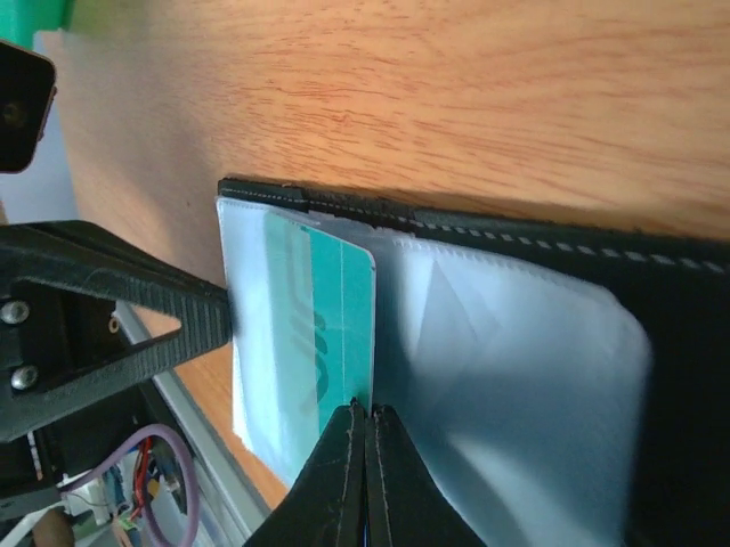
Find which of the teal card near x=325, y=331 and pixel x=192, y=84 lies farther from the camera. Pixel x=192, y=84.
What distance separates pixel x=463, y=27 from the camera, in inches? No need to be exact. 3 in.
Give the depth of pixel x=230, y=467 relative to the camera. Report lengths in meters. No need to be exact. 0.27 m.
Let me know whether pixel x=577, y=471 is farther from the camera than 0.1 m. No.
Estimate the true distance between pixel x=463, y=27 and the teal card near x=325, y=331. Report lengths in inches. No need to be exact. 3 in.
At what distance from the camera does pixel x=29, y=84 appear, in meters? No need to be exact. 0.15 m.
